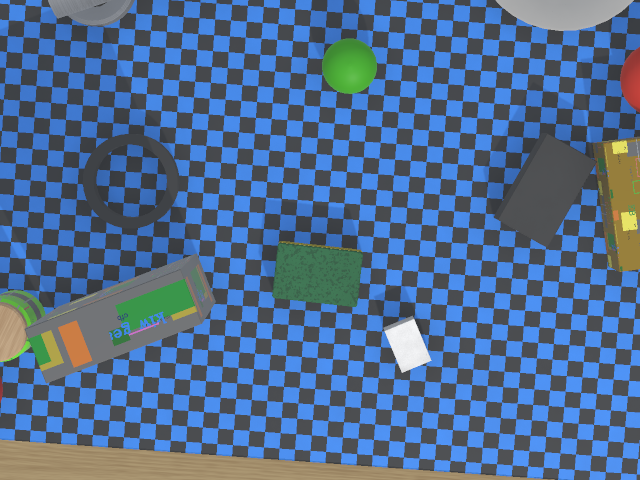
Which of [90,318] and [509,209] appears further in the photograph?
[509,209]

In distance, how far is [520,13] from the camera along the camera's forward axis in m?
1.753

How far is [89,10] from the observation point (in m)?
1.739

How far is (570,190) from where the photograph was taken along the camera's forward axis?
174.2cm

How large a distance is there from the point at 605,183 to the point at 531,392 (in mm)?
238

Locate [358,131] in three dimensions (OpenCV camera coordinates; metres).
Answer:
(0.040, -0.113, 1.781)

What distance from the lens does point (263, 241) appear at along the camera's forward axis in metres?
1.789

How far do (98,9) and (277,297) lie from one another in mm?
347

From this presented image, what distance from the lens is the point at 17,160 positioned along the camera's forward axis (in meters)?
1.783

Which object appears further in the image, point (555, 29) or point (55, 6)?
point (555, 29)

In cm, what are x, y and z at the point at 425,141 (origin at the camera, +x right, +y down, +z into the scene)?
(11.0, -10.3, 178.2)

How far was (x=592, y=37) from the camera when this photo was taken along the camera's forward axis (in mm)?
1775

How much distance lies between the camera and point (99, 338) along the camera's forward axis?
5.203 ft

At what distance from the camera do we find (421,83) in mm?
1778

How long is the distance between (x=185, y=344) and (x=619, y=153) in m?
0.492

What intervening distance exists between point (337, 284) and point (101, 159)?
0.277 m
